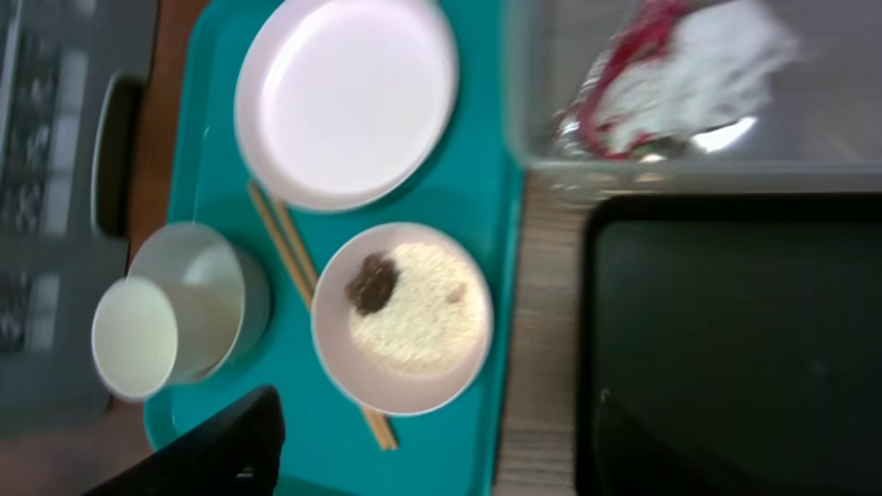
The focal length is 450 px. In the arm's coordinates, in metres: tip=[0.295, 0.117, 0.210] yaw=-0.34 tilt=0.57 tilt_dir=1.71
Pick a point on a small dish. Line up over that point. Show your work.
Small dish: at (396, 394)
Going straight down, the gripper lands at: (529, 319)
Gap right in the picture ≈ -0.085 m
Gap up in the picture ≈ -0.050 m
Picture right, in the arm's axes = (cos(yaw), sin(yaw)) = (cos(-0.34), sin(-0.34)) = (0.943, -0.333)
Picture up, in the arm's axes = (-sin(yaw), cos(yaw)) = (0.333, 0.943)
Move = gap right * picture right + gap up * picture up = -0.085 * (0.943, -0.333) + (-0.050) * (0.333, 0.943) = (-0.097, -0.019) m
New position = tip + move = (0.295, 0.117) + (-0.097, -0.019) = (0.198, 0.098) m
Length of the move = sqrt((-0.097)^2 + (-0.019)^2) = 0.099 m
Already lined up (within 0.02 m)? 0.099 >= 0.02, so no
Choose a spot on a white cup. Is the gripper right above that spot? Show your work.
White cup: at (167, 324)
Going straight down, the gripper lands at: (529, 319)
Gap right in the picture ≈ -0.221 m
Gap up in the picture ≈ -0.004 m
Picture right, in the arm's axes = (cos(yaw), sin(yaw)) = (cos(-0.34), sin(-0.34)) = (0.943, -0.333)
Picture up, in the arm's axes = (-sin(yaw), cos(yaw)) = (0.333, 0.943)
Move = gap right * picture right + gap up * picture up = -0.221 * (0.943, -0.333) + (-0.004) * (0.333, 0.943) = (-0.210, 0.070) m
New position = tip + move = (0.295, 0.117) + (-0.210, 0.070) = (0.085, 0.187) m
Length of the move = sqrt((-0.210)^2 + 0.070^2) = 0.221 m
Lined up (within 0.02 m)? 0.221 >= 0.02, so no
